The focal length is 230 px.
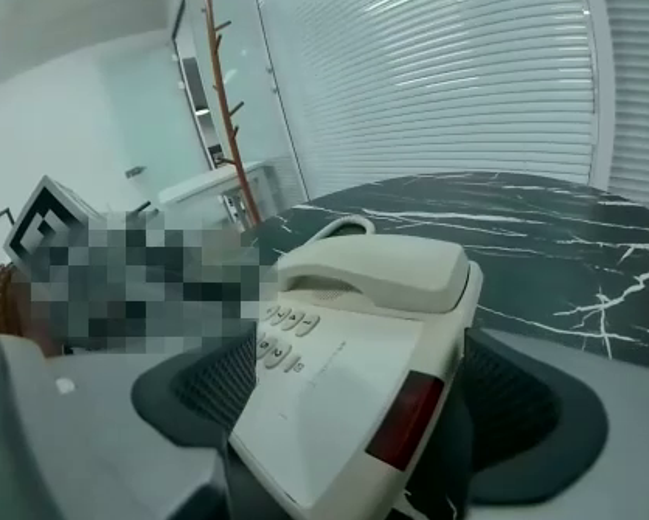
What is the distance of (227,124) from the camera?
110.0cm

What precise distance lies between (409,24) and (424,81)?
186mm

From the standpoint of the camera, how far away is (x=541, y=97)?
1.016ft

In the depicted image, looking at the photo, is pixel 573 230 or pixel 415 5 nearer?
pixel 573 230

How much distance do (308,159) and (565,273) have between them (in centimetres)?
110.7

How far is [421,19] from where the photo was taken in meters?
0.401

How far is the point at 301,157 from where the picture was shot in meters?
1.120

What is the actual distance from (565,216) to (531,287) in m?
0.193

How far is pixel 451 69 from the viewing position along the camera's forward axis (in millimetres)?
432

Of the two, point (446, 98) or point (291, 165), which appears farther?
point (291, 165)

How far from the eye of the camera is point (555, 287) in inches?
7.12

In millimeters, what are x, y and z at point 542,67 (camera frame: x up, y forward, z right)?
(414, 270, 476)

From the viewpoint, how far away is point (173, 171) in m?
2.542

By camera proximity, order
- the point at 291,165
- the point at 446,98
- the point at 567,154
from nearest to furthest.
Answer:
the point at 567,154
the point at 446,98
the point at 291,165

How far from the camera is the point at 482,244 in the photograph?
0.913 ft

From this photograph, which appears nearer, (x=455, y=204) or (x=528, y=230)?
(x=528, y=230)

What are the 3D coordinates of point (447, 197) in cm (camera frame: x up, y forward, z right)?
(12.1, 41.7, 24.8)

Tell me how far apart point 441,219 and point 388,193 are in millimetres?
202

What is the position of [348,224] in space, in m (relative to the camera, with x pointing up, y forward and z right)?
(0.063, 0.410, 0.042)

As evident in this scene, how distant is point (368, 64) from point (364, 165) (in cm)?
37.0

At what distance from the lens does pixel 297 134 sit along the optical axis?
1.056 metres

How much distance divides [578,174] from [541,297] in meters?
0.445

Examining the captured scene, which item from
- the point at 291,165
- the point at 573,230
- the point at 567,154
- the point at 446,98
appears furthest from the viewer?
the point at 291,165
